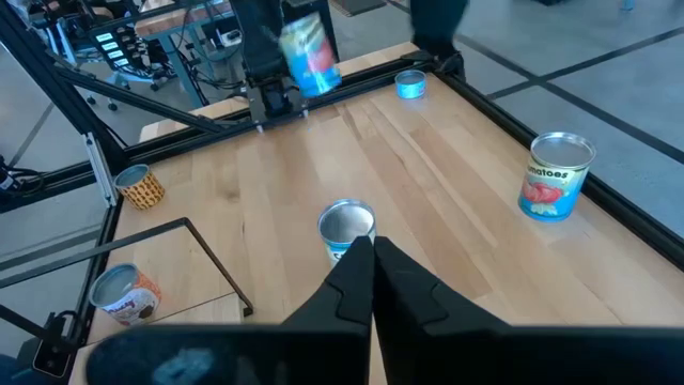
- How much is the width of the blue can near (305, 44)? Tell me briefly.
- Side to side, the width of the blue can near (305, 44) is about 6.4 cm.
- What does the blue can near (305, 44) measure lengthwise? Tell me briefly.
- The true length of the blue can near (305, 44), not its pixel size, is 10.1 cm.
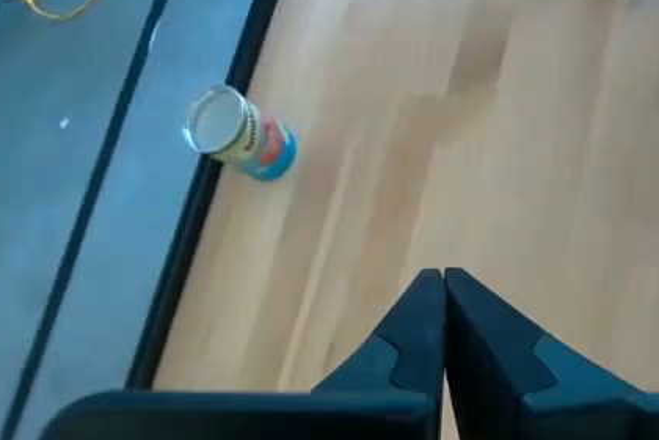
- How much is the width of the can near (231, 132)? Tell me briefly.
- Side to side, the width of the can near (231, 132) is about 6.2 cm.
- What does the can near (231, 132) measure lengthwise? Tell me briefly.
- The true length of the can near (231, 132), not its pixel size, is 11.3 cm.
